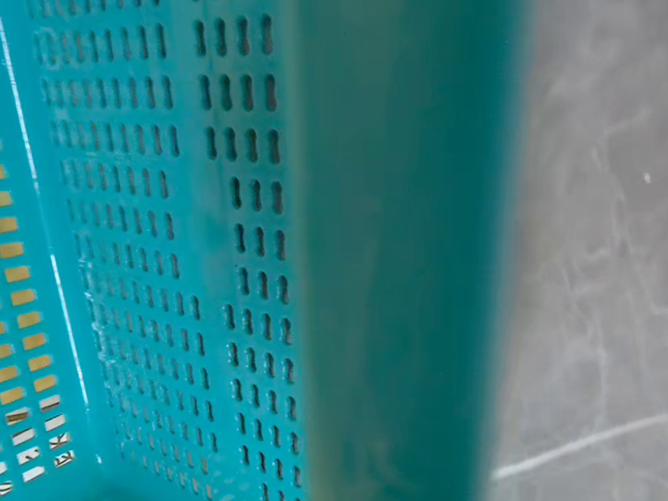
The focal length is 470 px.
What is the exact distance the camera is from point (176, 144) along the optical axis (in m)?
0.183

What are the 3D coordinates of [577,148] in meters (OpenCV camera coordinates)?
(0.057, -0.022, 0.107)

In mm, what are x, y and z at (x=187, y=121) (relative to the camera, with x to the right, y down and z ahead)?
(-50, -42, 174)

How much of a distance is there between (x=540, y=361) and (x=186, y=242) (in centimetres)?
13.5

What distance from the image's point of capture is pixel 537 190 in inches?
4.50

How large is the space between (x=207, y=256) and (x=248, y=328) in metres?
0.030

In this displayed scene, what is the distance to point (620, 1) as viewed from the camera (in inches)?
3.81

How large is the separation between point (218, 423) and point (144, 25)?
0.483 ft

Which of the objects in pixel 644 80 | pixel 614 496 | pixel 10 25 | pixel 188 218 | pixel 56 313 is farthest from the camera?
pixel 56 313

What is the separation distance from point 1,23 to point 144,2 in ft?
0.282

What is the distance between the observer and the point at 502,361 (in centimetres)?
12.9

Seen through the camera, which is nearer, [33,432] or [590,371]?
[590,371]

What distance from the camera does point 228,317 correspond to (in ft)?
0.613

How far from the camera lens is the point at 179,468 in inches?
8.93

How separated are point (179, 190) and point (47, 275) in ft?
0.329

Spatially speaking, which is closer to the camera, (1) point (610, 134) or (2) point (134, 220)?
(1) point (610, 134)

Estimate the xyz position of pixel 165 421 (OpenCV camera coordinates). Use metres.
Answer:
(-0.078, 0.076, 0.225)

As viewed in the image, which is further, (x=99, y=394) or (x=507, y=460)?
(x=99, y=394)

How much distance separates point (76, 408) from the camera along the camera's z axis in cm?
24.9

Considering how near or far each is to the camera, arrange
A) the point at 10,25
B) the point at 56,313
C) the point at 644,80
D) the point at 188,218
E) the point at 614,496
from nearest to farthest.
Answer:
the point at 644,80
the point at 614,496
the point at 188,218
the point at 10,25
the point at 56,313

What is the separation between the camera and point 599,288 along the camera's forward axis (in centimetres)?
11.0

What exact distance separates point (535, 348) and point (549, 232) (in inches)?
1.19

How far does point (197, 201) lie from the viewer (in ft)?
0.592
